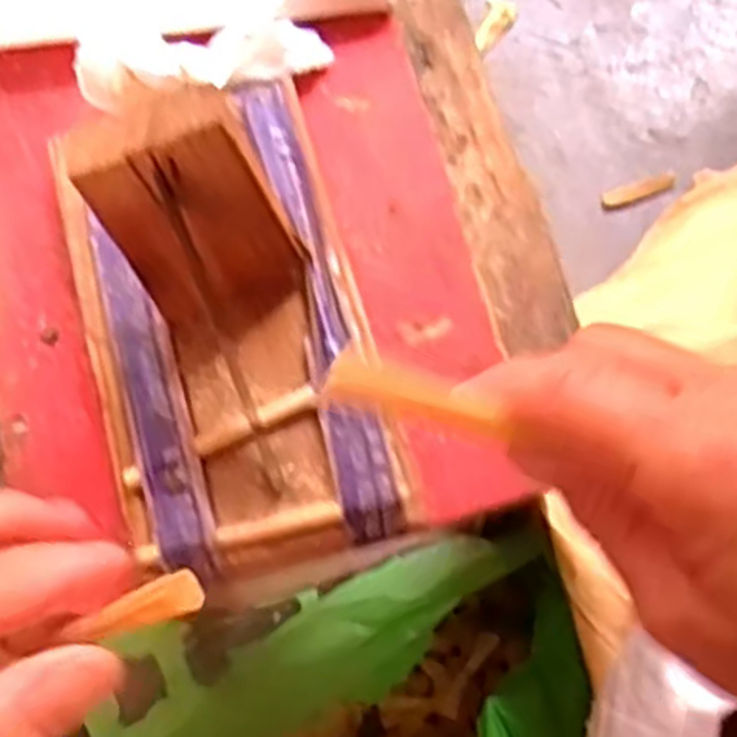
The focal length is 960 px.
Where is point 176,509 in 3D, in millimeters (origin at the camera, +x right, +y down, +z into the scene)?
(-57, 42, 287)

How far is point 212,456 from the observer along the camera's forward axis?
11.57 inches

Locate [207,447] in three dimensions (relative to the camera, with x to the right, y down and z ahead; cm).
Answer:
(-4.9, 2.4, 29.3)

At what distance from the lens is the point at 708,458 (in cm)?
20.3

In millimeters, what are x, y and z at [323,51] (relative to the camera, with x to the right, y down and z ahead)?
(-17, -117, 355)

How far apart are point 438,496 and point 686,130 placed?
62.8 cm

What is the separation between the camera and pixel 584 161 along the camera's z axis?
2.689 feet

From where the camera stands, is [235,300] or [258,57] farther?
[258,57]

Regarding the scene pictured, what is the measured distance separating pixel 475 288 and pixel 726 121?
23.42 inches

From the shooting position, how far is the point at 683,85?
834 mm

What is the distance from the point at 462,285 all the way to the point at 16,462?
160 mm

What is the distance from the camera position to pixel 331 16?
1.171 ft

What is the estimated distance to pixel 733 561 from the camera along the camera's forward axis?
0.666ft

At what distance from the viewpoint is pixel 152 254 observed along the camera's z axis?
10.99 inches

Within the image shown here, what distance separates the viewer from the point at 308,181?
32.2 centimetres

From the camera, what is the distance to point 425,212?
0.336m

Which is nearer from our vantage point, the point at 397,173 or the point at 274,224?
the point at 274,224

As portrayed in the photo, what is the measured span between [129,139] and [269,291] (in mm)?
79

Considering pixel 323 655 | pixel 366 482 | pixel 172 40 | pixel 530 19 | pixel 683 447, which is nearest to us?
pixel 683 447

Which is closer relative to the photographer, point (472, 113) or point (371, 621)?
point (472, 113)

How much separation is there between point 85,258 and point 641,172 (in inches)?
23.89

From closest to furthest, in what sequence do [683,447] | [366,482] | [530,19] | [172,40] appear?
[683,447] → [366,482] → [172,40] → [530,19]

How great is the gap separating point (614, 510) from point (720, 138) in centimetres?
67.6
